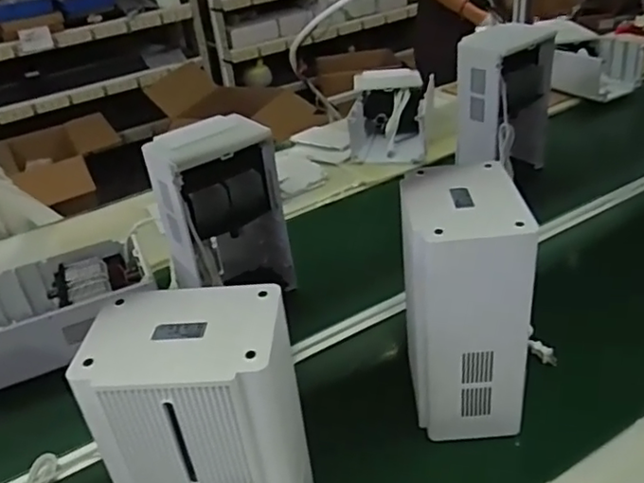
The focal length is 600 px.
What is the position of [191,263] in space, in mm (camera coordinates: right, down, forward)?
(-230, 39, 1069)

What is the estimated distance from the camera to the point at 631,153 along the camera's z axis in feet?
6.008

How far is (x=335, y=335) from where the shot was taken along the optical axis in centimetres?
106.3

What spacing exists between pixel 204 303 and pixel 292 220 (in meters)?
0.826

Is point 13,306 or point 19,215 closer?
point 13,306

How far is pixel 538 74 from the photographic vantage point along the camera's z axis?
1408mm

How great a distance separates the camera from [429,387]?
832mm

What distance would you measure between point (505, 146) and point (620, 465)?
0.754 metres

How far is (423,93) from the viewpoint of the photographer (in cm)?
163.5

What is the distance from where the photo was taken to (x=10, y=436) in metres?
1.100

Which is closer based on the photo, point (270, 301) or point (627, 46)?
point (270, 301)

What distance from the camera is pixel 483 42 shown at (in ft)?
4.284

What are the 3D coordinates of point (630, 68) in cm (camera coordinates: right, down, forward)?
(93.6, -52.5, 183.5)

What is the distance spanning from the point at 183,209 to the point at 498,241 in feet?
1.776

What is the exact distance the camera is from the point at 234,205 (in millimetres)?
1075

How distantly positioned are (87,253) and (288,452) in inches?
28.61

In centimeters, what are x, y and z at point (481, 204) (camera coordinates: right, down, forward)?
(19.9, -4.7, 75.3)

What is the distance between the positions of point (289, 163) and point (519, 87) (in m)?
0.611

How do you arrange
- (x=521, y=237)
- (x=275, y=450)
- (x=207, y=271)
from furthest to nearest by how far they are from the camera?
(x=207, y=271) > (x=521, y=237) > (x=275, y=450)

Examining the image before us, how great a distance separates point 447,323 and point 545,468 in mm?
347

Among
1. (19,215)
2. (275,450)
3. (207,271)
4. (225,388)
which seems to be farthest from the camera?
(19,215)

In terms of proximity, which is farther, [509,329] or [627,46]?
[627,46]

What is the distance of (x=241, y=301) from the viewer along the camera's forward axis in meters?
0.630
